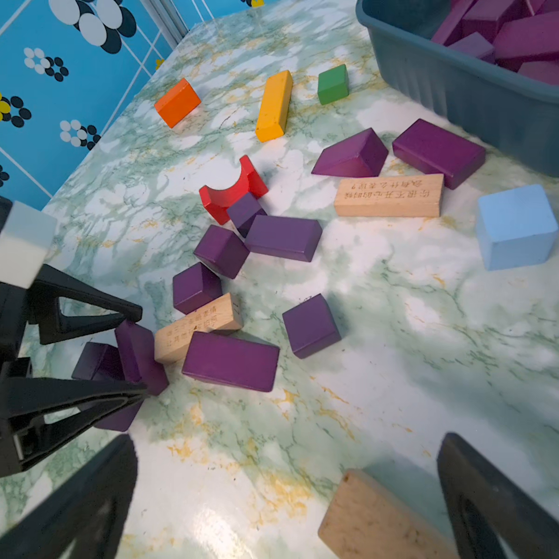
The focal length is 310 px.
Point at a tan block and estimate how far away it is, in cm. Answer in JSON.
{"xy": [380, 196], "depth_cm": 23.9}
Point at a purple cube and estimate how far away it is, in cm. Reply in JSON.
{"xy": [430, 148], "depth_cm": 24.0}
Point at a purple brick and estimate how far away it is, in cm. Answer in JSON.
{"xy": [231, 362], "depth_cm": 23.3}
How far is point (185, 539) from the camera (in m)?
0.21
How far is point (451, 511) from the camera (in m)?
0.09
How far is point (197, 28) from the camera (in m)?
0.60
